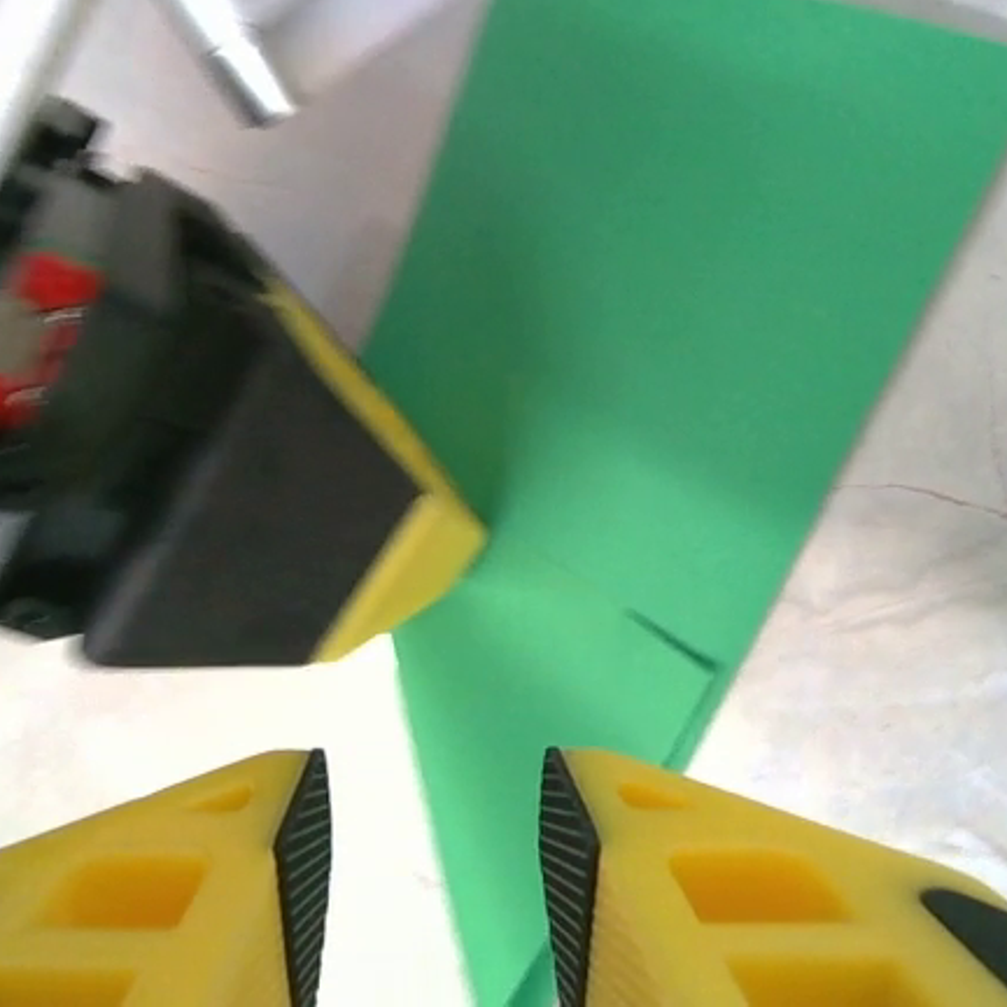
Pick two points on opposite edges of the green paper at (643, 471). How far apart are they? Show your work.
Physical span ≈ 9.2 cm
Edges: (373, 336), (798, 549)
Span in pixels = √((798 - 373)² + (549 - 336)²) = 475 px
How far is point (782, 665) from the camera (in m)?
0.149
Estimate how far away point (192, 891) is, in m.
0.070
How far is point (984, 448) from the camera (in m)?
0.134
